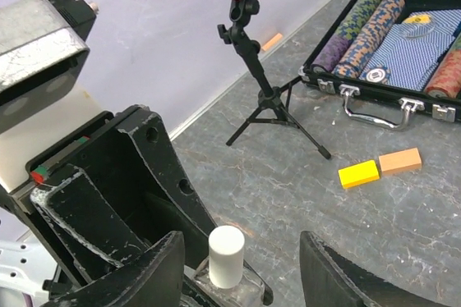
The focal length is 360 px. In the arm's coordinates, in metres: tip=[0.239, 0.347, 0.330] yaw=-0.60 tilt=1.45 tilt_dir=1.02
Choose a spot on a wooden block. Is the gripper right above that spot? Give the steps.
Wooden block: at (398, 162)
Spot straight below the gripper: (243, 239)
Offset right in the image ≈ 0.095 m
Offset up in the image ≈ 0.224 m
Image right, in the arm's axes = (cos(yaw), sin(yaw)) = (cos(-0.60), sin(-0.60)) = (0.825, -0.565)
Image up, in the arm's axes = (-sin(yaw), cos(yaw)) = (0.565, 0.825)
Move = offset right * image right + offset up * image up = 0.095 * (0.825, -0.565) + 0.224 * (0.565, 0.825) = (0.205, 0.131) m
Target = tip + move = (0.239, 0.347) + (0.205, 0.131) = (0.444, 0.478) m
Length of the move = sqrt(0.205^2 + 0.131^2) = 0.243 m
Lined up (within 0.02 m)? 0.243 >= 0.02, so no
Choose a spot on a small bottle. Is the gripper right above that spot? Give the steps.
Small bottle: at (228, 282)
Spot straight below the gripper: (243, 239)
Offset right in the image ≈ -0.019 m
Offset up in the image ≈ -0.008 m
Image right, in the arm's axes = (cos(yaw), sin(yaw)) = (cos(-0.60), sin(-0.60)) = (0.825, -0.565)
Image up, in the arm's axes = (-sin(yaw), cos(yaw)) = (0.565, 0.825)
Move = offset right * image right + offset up * image up = -0.019 * (0.825, -0.565) + (-0.008) * (0.565, 0.825) = (-0.020, 0.004) m
Target = tip + move = (0.239, 0.347) + (-0.020, 0.004) = (0.219, 0.351) m
Length of the move = sqrt((-0.020)^2 + 0.004^2) = 0.02040 m
Lined up (within 0.02 m)? 0.02040 >= 0.02, so no
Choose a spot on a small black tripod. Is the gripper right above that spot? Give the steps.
Small black tripod: at (246, 49)
Spot straight below the gripper: (243, 239)
Offset right in the image ≈ -0.058 m
Offset up in the image ≈ 0.345 m
Image right, in the arm's axes = (cos(yaw), sin(yaw)) = (cos(-0.60), sin(-0.60)) = (0.825, -0.565)
Image up, in the arm's axes = (-sin(yaw), cos(yaw)) = (0.565, 0.825)
Move = offset right * image right + offset up * image up = -0.058 * (0.825, -0.565) + 0.345 * (0.565, 0.825) = (0.147, 0.317) m
Target = tip + move = (0.239, 0.347) + (0.147, 0.317) = (0.386, 0.664) m
Length of the move = sqrt(0.147^2 + 0.317^2) = 0.349 m
Lined up (within 0.02 m)? 0.349 >= 0.02, so no
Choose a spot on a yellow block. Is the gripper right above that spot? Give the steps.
Yellow block: at (359, 174)
Spot straight below the gripper: (243, 239)
Offset right in the image ≈ 0.043 m
Offset up in the image ≈ 0.219 m
Image right, in the arm's axes = (cos(yaw), sin(yaw)) = (cos(-0.60), sin(-0.60)) = (0.825, -0.565)
Image up, in the arm's axes = (-sin(yaw), cos(yaw)) = (0.565, 0.825)
Move = offset right * image right + offset up * image up = 0.043 * (0.825, -0.565) + 0.219 * (0.565, 0.825) = (0.159, 0.156) m
Target = tip + move = (0.239, 0.347) + (0.159, 0.156) = (0.398, 0.503) m
Length of the move = sqrt(0.159^2 + 0.156^2) = 0.223 m
Lined up (within 0.02 m)? 0.223 >= 0.02, so no
